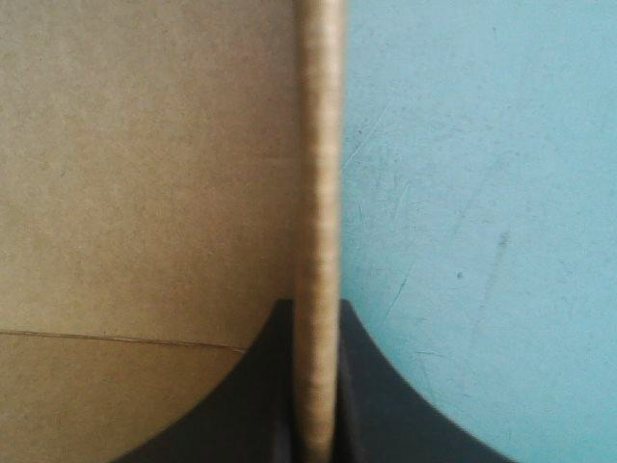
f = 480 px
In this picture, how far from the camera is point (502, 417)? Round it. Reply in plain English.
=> The depth is 31 centimetres.
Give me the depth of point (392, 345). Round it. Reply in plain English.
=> Looks like 31 centimetres.
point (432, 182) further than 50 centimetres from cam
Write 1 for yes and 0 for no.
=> 0
